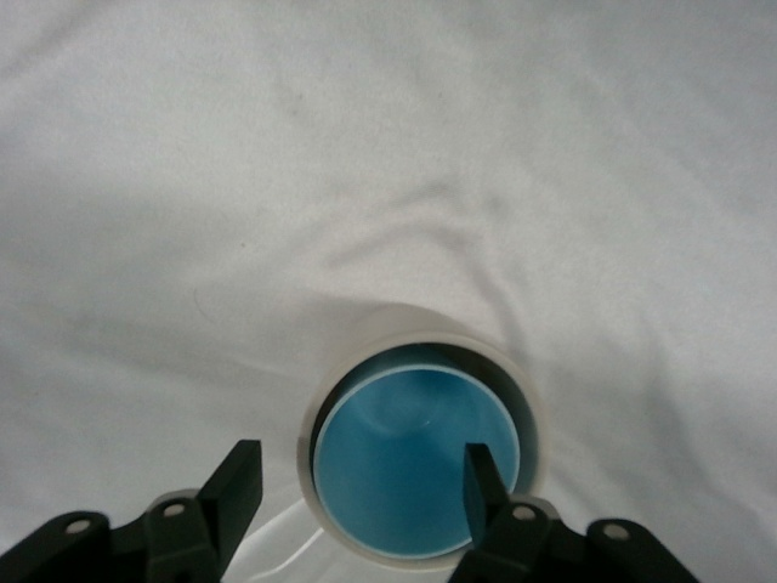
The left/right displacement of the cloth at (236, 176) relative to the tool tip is 6.8 centimeters to the left.
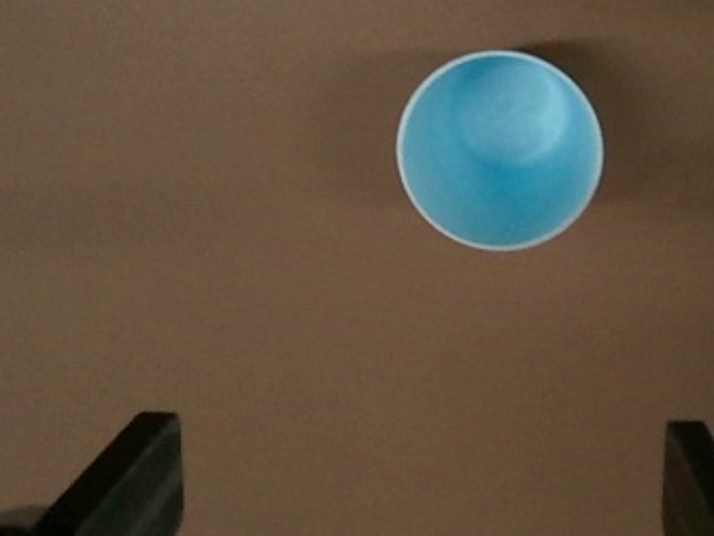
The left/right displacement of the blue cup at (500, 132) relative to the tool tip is 2.1 centimeters to the right.
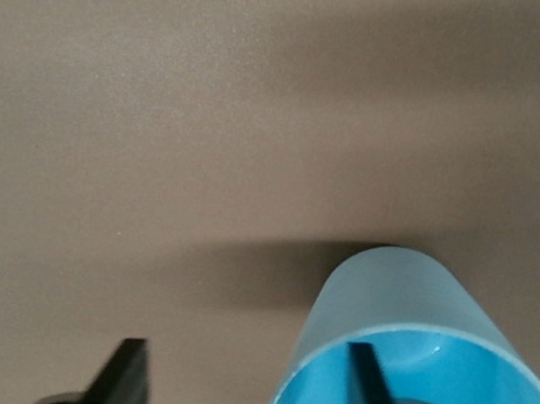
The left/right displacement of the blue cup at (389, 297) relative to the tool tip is 4.0 centimeters to the right.
